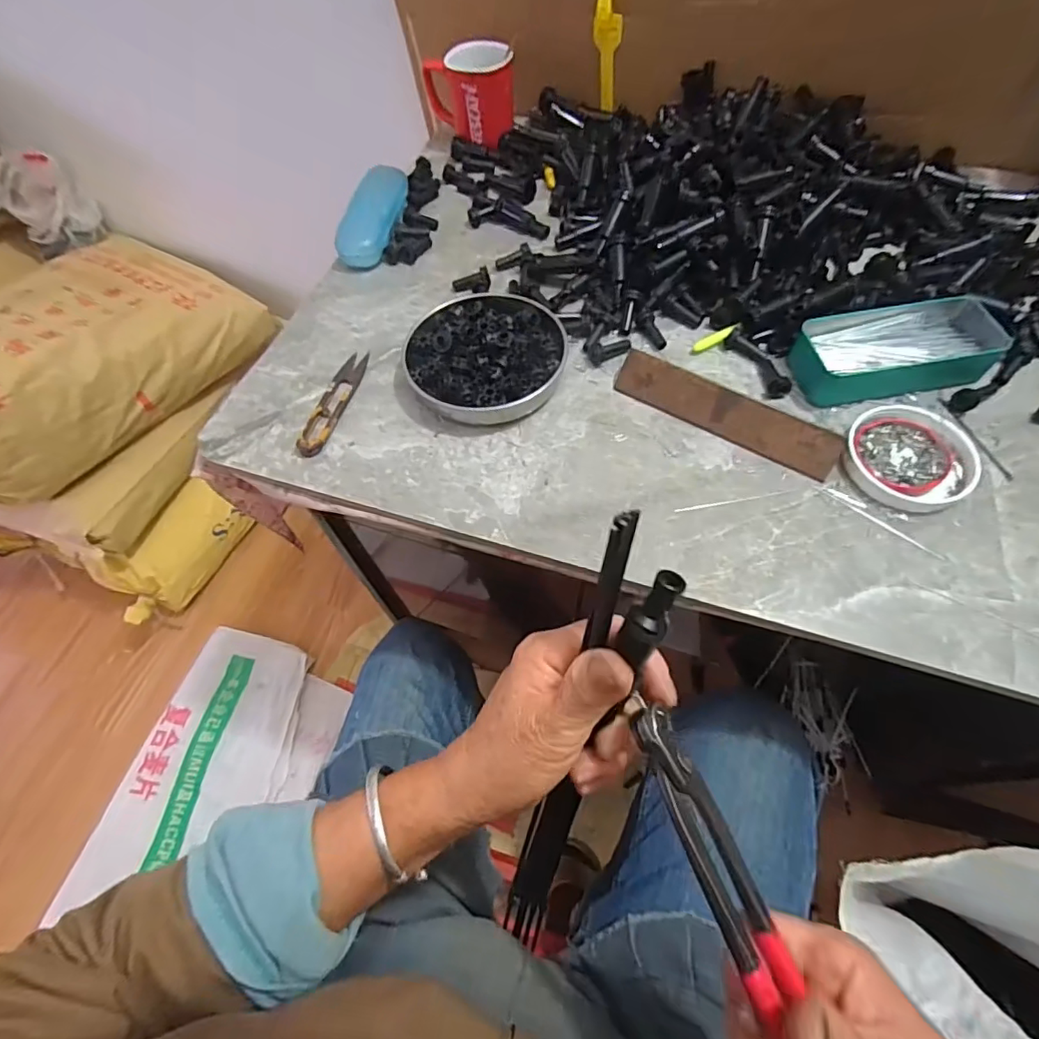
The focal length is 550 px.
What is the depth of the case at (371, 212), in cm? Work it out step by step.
Edge pixels: (395, 167), (347, 268)
True size: about 12.1 cm
Size in the image = sqrt((395 - 347)^2 + (268 - 167)^2) = 112 px
Distance from the camera = focal length * true size / size in the image = 550 * 12.1 / 112 = 59.4 cm
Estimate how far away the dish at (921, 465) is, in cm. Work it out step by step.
Edge pixels: (842, 460), (981, 461)
True size: about 10.5 cm
Size in the image = sqrt((981 - 842)^2 + (461 - 460)^2) = 139 px
Distance from the camera = focal length * true size / size in the image = 550 * 10.5 / 139 = 41.5 cm
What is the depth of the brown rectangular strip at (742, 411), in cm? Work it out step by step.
Edge pixels: (621, 368), (839, 462)
True size: about 18.9 cm
Size in the image = sqrt((839 - 621)^2 + (462 - 368)^2) = 237 px
Distance from the camera = focal length * true size / size in the image = 550 * 18.9 / 237 = 43.9 cm
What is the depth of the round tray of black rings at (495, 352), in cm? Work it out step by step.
Edge pixels: (402, 359), (566, 359)
True size: about 14.5 cm
Size in the image = 566 - 402 = 164 px
Distance from the camera = focal length * true size / size in the image = 550 * 14.5 / 164 = 48.6 cm
